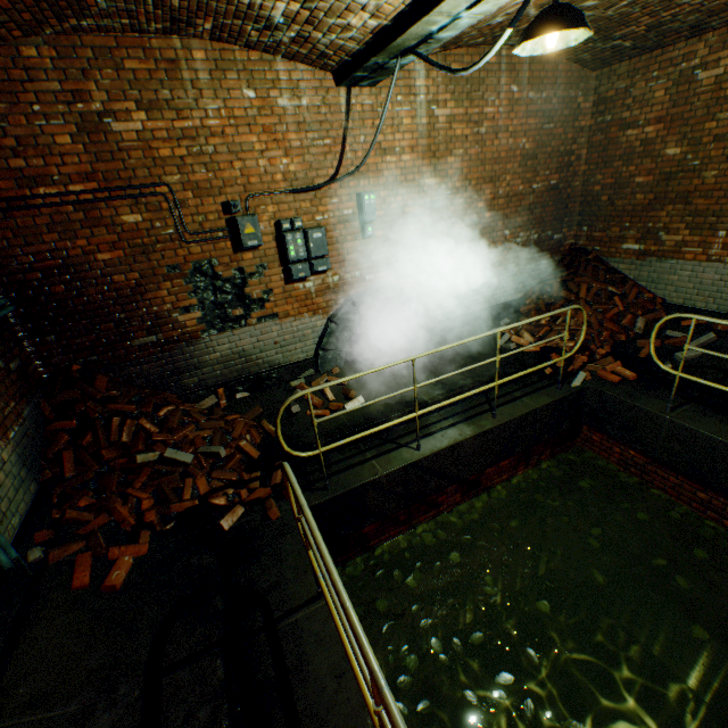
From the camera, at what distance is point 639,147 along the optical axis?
6.08m

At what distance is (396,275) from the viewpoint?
611 cm

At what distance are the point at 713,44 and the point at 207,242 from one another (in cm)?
739

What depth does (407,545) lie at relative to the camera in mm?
5113

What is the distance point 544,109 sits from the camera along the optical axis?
6.23 metres

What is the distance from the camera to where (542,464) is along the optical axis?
582 centimetres

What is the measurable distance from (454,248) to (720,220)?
3.85 metres

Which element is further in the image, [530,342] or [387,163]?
[530,342]

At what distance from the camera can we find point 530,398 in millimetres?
5398

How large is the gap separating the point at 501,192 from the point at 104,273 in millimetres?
6234

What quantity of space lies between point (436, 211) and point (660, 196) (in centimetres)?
371

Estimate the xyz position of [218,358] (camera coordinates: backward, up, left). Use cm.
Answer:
(-532, 7, 212)

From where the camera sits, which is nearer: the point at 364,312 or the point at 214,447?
the point at 214,447

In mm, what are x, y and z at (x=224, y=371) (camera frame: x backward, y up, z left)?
(-5418, -110, 2074)

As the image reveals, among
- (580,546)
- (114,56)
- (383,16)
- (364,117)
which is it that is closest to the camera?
(383,16)

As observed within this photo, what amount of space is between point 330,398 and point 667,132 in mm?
6704

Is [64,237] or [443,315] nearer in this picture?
[64,237]

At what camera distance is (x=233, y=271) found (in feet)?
16.4

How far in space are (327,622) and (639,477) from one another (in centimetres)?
496

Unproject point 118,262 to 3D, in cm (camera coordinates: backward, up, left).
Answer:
(-441, 123, 297)

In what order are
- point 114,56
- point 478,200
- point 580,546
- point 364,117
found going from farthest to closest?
1. point 580,546
2. point 478,200
3. point 364,117
4. point 114,56

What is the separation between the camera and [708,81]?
5137mm

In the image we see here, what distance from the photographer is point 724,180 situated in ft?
17.3
